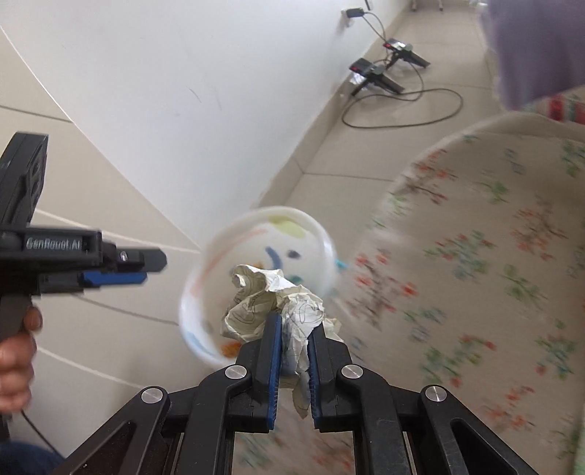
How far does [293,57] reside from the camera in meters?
0.642

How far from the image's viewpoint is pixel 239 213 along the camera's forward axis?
61.7 centimetres

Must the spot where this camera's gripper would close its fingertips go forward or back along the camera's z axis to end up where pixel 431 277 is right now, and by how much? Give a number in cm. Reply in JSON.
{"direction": "forward", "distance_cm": 3.0}

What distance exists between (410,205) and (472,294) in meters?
0.100

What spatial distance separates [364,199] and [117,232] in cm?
60.1

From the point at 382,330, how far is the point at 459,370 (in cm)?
6.9

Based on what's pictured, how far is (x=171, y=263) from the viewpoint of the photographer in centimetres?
37.1

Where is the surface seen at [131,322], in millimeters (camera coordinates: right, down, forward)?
(-267, 134, 307)

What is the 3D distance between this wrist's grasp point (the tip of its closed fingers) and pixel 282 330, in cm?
2.9

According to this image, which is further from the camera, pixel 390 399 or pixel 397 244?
pixel 397 244

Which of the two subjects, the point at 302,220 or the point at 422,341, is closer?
the point at 422,341

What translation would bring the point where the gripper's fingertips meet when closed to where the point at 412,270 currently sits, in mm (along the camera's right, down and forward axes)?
(96, -14, 40)

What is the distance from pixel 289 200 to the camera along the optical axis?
76.1 centimetres

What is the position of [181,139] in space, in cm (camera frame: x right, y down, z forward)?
(-24.4, -22.9, 44.1)

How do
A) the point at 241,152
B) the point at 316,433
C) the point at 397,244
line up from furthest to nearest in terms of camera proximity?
the point at 241,152 → the point at 397,244 → the point at 316,433

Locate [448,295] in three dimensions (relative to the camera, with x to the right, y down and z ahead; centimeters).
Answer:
(11.9, 4.0, 14.6)

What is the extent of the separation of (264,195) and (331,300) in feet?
1.745

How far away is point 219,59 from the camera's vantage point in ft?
1.465

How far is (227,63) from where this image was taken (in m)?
0.468

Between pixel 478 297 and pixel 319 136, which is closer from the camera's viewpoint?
pixel 478 297

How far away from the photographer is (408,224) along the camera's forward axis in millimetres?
190

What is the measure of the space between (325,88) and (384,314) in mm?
953

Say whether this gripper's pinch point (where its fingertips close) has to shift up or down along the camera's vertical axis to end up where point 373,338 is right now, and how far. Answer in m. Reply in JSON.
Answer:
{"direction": "down", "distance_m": 0.035}

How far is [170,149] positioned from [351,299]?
463mm

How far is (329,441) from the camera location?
0.122m

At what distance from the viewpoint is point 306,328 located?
10.0 centimetres

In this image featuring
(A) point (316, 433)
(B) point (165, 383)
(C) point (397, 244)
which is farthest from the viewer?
(B) point (165, 383)
